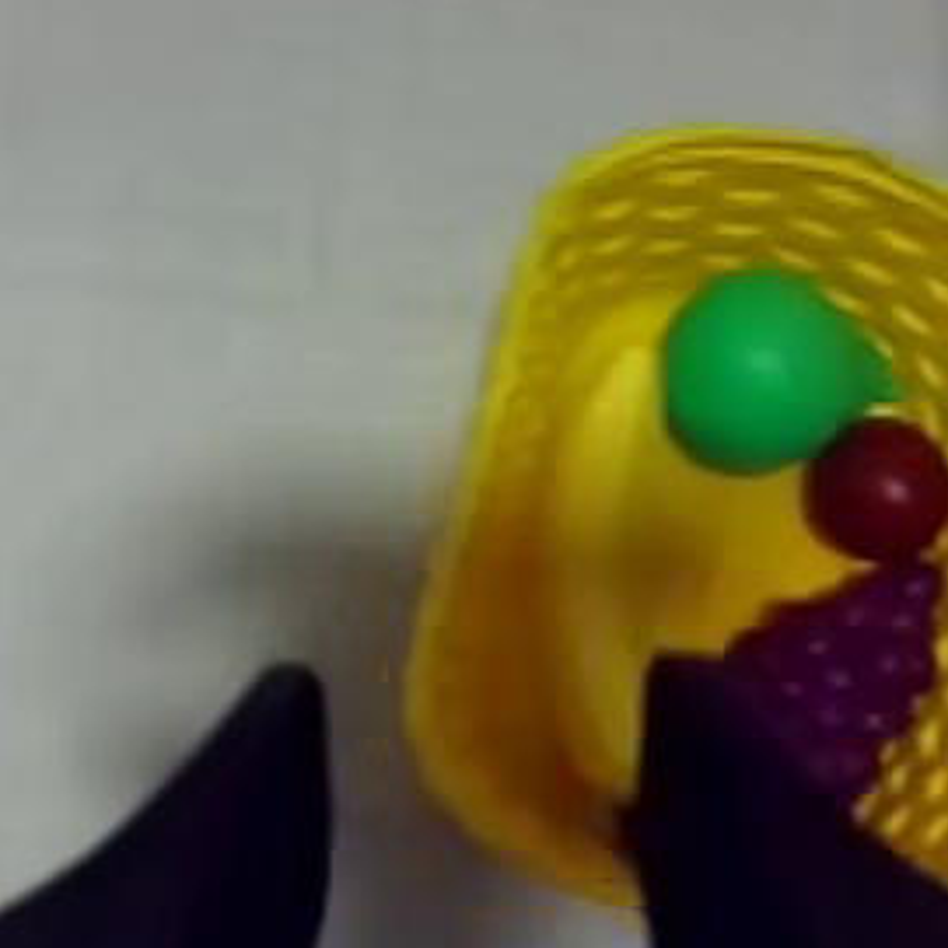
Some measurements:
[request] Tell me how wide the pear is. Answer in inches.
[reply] 2.6 inches.
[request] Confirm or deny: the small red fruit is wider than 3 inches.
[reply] No.
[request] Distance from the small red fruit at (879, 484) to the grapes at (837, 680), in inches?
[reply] 2.4 inches.
